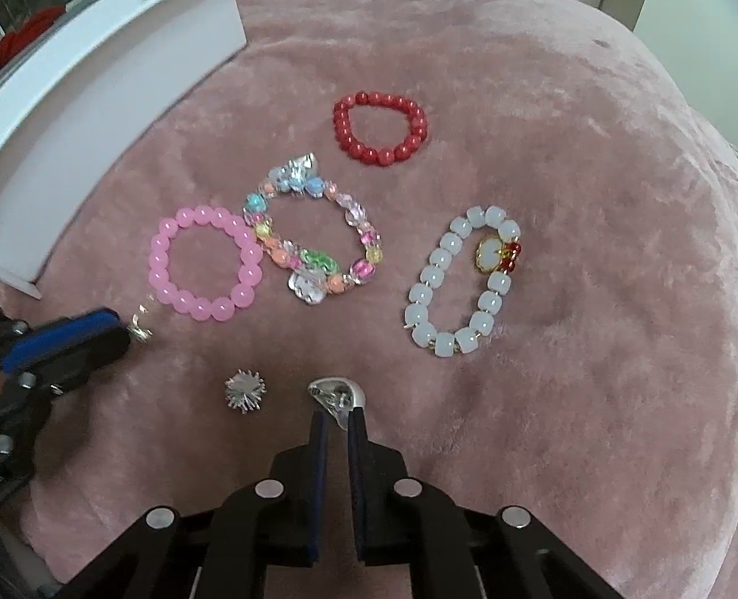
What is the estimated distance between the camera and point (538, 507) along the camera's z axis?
0.326 feet

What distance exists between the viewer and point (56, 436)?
127 millimetres

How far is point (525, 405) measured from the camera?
4.72 inches

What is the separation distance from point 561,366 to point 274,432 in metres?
0.12

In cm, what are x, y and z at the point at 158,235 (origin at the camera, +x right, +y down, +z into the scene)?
(-12.3, -4.1, 17.8)

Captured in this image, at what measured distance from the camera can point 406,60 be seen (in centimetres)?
21.8

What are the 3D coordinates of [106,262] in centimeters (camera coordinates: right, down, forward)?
(-15.5, -2.6, 16.6)

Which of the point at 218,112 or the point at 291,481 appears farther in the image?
the point at 218,112

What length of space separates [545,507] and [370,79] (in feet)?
0.89

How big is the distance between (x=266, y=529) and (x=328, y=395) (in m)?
0.08

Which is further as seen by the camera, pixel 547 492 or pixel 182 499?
pixel 182 499

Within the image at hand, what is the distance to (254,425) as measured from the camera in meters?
0.14

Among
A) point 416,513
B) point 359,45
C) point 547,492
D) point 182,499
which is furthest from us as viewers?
point 359,45

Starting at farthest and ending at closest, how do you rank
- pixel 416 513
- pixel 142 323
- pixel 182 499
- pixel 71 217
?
pixel 71 217, pixel 142 323, pixel 182 499, pixel 416 513

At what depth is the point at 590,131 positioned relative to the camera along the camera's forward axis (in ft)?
0.51

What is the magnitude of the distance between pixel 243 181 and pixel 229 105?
0.08 metres

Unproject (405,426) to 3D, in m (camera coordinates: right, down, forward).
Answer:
(0.016, 0.052, 0.137)

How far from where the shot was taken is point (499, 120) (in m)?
0.18

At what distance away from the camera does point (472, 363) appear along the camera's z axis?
0.14 m

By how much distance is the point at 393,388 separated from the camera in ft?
0.48

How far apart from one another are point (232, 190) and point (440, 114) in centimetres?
13.8

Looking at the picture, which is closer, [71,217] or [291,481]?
[291,481]

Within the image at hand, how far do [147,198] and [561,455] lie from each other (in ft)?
0.85
